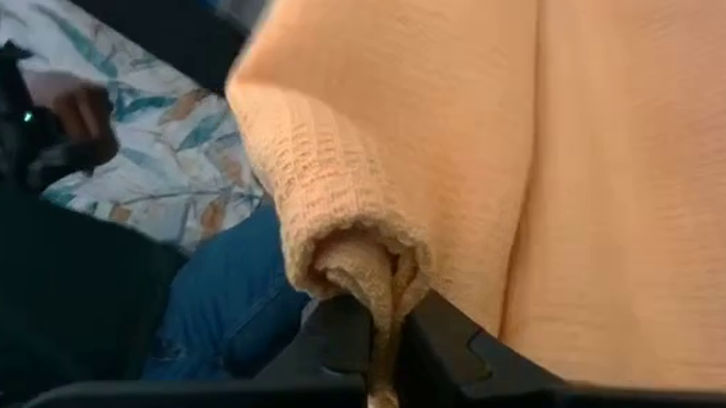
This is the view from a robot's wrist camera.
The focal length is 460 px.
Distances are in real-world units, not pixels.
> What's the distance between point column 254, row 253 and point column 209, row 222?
1.49 metres
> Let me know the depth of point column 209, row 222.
2.13 metres
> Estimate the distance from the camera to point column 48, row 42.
1.69 metres
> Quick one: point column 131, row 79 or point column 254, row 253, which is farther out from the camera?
point column 131, row 79
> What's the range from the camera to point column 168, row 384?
0.03 metres
